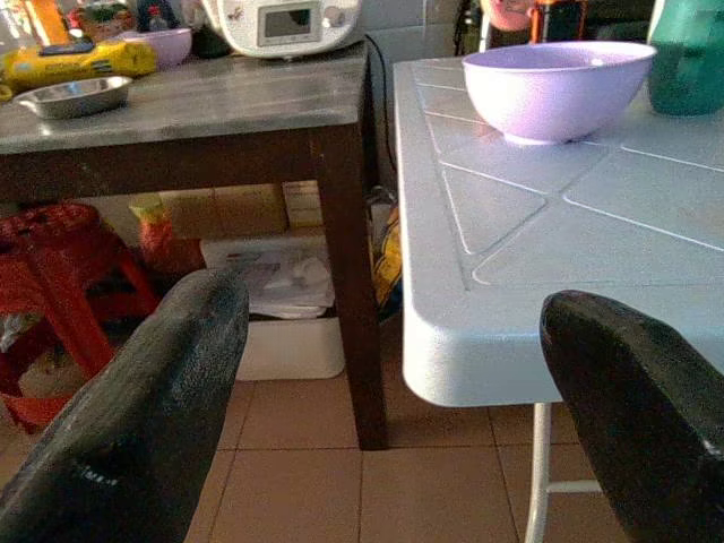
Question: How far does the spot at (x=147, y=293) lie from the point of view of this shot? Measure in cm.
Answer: 112.5 centimetres

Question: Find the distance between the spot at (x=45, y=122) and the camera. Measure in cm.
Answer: 62.7 centimetres

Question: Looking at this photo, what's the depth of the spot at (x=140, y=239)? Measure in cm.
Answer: 123.6 centimetres

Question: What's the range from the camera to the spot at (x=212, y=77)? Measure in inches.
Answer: 31.9 inches

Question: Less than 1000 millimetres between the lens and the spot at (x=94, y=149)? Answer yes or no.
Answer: Yes

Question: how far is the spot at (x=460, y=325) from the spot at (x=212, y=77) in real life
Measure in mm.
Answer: 788 millimetres

